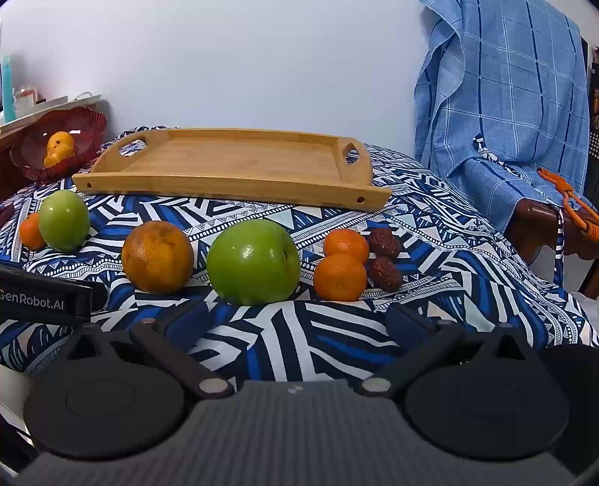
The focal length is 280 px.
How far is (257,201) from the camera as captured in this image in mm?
287

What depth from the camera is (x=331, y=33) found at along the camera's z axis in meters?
0.58

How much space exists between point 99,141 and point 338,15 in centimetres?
64.2

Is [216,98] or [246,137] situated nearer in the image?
[246,137]

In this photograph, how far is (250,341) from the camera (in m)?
0.13

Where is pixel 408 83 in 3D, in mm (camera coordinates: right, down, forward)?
(311, -432, 649)

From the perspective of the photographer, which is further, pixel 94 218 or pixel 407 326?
pixel 94 218

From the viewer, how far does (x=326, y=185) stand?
0.27 metres

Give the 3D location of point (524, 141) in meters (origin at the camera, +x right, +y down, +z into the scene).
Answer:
(0.603, -0.256, 0.524)

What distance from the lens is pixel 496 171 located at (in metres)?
0.44

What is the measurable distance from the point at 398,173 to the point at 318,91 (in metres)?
0.38

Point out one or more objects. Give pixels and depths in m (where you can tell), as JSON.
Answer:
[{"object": "small mandarin", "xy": [32, 231]}, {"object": "red glass bowl", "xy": [94, 120]}, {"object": "large green apple", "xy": [64, 221], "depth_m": 0.182}, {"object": "empty wooden tray", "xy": [232, 161], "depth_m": 0.366}, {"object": "blue checked cloth", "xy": [505, 105], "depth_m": 0.526}]

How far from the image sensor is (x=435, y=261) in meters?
0.23

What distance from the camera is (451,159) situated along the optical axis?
58.9 cm

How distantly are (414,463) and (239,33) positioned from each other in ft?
2.67

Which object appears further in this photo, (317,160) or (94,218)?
(317,160)

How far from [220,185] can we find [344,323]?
191mm

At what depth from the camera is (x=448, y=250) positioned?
24.8 centimetres
